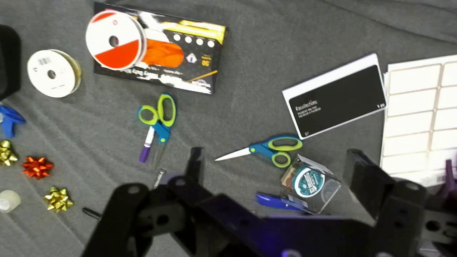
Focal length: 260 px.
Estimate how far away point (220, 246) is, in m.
0.098
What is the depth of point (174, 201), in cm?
10.9
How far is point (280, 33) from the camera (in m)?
0.532
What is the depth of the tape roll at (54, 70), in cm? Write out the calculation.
Real size: about 10.5 cm
Opposite edges: (43, 93), (64, 52)
Size in the image = sqrt((64 - 43)^2 + (93 - 52)^2) = 46 px
Depth = focal length * real size / size in the image = 260 * 10.5 / 46 = 59.3 cm
